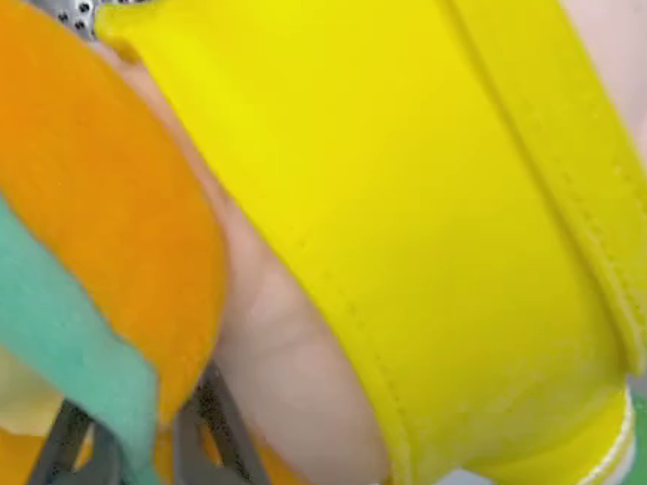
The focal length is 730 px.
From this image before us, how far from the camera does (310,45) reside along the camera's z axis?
10.5 centimetres

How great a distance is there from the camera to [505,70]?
0.106 meters

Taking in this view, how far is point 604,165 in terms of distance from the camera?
0.109 meters

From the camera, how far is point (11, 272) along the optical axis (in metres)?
0.079
